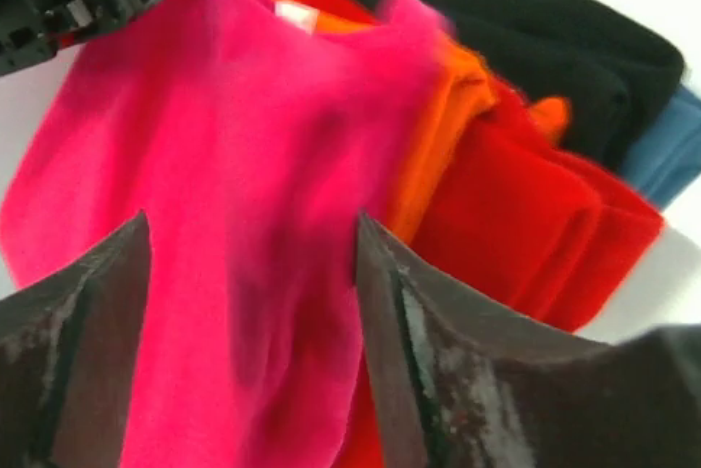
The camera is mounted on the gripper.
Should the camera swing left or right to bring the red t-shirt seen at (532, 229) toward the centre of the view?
Right.
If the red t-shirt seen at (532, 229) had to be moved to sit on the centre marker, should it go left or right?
Left.
